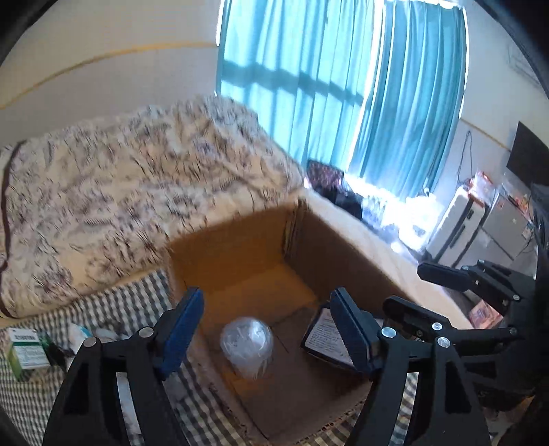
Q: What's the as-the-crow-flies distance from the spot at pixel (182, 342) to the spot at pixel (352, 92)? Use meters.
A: 2.164 m
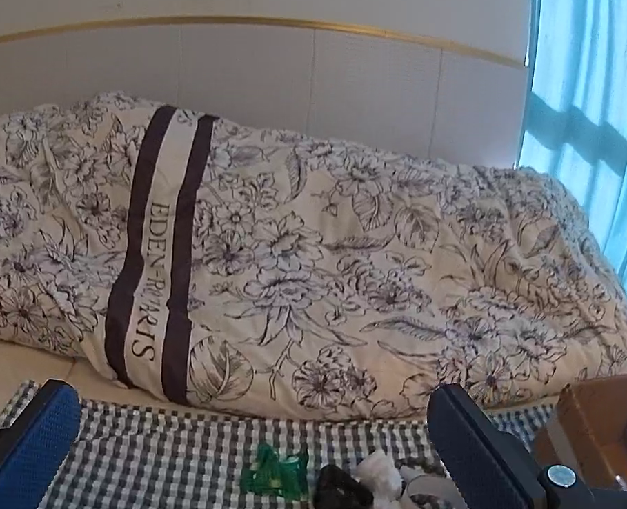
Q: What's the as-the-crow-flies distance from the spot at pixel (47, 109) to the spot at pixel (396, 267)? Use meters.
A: 0.851 m
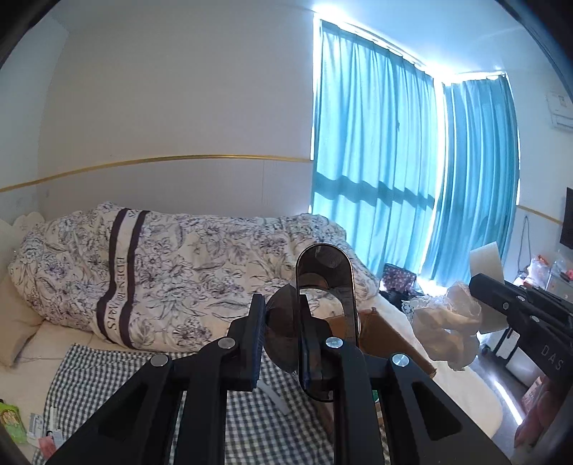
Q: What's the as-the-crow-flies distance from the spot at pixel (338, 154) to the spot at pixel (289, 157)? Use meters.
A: 0.416 m
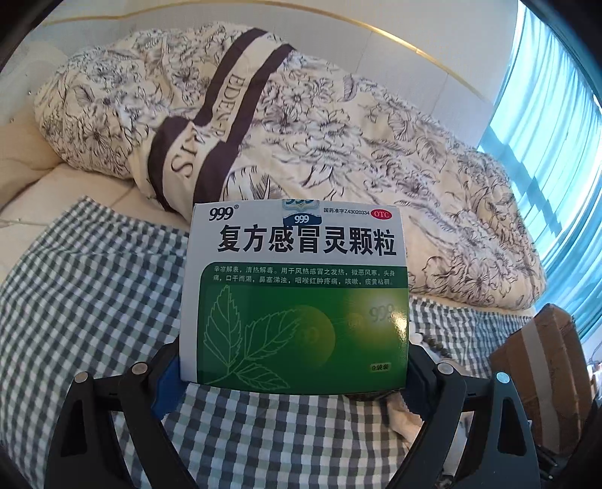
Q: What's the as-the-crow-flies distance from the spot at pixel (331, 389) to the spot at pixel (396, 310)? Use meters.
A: 0.038 m
